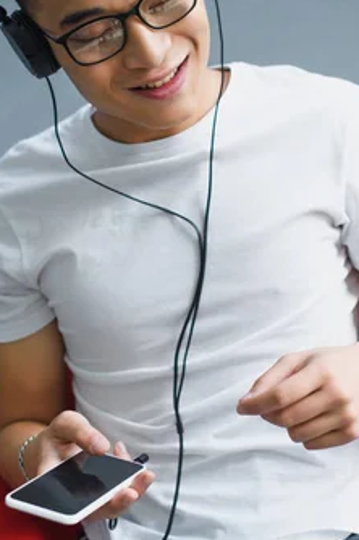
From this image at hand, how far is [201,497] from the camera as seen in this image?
1.19 m

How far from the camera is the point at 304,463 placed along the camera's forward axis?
1200 millimetres

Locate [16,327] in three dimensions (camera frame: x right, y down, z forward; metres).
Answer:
(-0.19, 0.07, 1.30)

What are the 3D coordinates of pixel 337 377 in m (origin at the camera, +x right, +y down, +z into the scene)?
(0.15, 0.10, 1.08)

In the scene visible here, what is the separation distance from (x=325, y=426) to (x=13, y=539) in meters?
0.45

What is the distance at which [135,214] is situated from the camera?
124cm

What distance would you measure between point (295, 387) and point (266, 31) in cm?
153

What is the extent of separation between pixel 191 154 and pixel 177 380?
25 centimetres

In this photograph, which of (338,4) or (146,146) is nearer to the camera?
(146,146)

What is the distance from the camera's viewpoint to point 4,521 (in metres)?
1.34

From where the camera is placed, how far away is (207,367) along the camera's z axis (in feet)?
3.99

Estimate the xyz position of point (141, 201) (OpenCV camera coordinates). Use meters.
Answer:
(-0.04, -0.08, 1.24)

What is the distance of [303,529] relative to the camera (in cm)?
116

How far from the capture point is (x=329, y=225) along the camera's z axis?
124 centimetres

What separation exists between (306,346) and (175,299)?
0.50 ft

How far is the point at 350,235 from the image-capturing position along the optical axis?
4.05 ft

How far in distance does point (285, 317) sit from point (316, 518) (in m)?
0.21

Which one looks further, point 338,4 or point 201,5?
point 338,4

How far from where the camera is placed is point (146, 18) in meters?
1.12

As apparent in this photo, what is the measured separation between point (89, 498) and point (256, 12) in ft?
5.36

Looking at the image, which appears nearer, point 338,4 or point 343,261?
point 343,261
